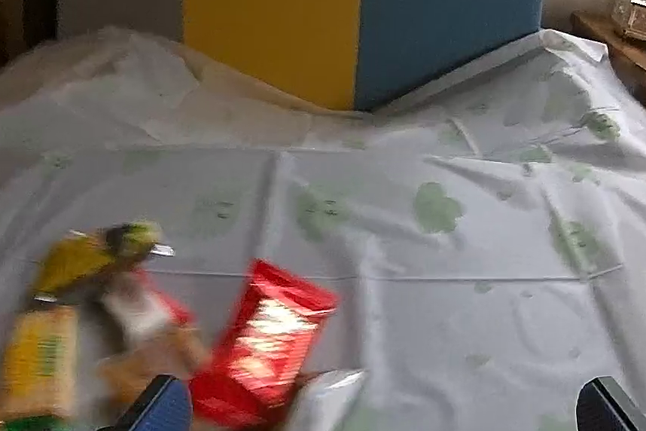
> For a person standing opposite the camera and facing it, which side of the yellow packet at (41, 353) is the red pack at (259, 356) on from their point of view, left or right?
Left
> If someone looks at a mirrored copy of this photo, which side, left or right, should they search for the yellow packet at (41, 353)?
Right
